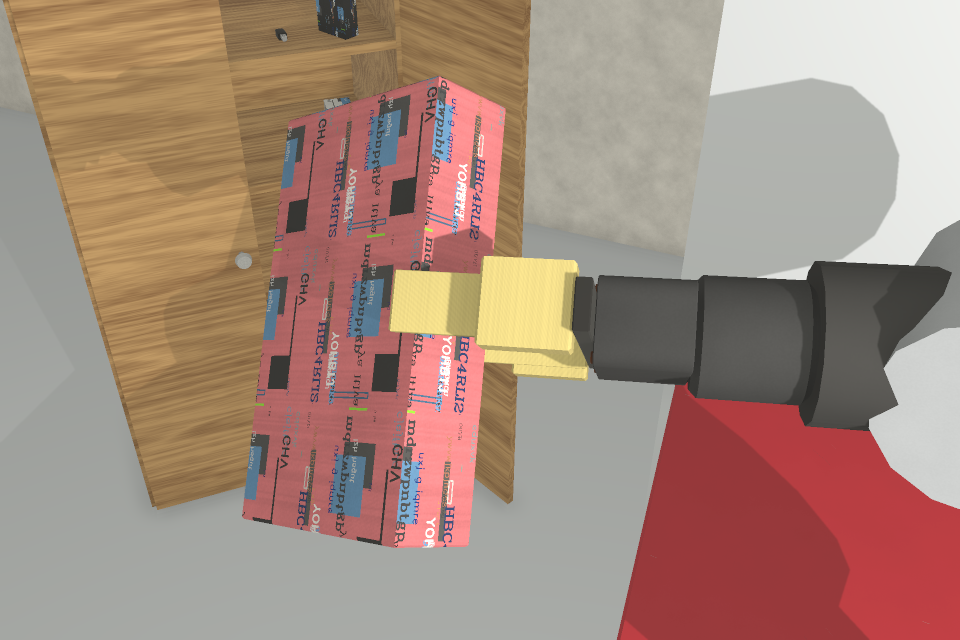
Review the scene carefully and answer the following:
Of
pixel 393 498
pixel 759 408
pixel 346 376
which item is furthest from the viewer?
pixel 759 408

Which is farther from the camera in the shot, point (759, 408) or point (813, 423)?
point (759, 408)

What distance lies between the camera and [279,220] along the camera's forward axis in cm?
41.4

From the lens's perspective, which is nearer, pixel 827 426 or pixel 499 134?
pixel 827 426

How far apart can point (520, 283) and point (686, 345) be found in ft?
0.21

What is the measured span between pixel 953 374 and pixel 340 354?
8.58 inches

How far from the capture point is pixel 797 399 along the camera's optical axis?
13.78 inches

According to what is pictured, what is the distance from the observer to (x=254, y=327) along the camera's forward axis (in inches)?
66.25

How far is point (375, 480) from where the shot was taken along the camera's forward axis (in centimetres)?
34.4

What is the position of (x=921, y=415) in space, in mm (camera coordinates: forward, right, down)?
(329, 153, 33)

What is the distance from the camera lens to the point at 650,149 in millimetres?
2428

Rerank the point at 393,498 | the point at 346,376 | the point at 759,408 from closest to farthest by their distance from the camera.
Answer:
the point at 393,498 < the point at 346,376 < the point at 759,408

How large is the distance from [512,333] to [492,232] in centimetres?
6.6

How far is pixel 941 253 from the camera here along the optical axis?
361 mm

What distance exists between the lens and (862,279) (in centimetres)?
34.0

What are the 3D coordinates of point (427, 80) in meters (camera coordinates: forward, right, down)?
(0.360, -0.020, -0.091)

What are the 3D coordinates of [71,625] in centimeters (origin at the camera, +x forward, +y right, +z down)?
(163.0, -70.0, 52.3)

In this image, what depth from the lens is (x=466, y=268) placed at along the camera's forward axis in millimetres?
363

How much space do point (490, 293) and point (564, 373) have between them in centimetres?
10.3

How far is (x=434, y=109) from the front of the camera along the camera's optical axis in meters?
0.35

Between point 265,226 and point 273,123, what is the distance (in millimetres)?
214

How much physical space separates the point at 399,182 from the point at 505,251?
3.818 ft

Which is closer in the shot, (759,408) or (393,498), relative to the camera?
(393,498)
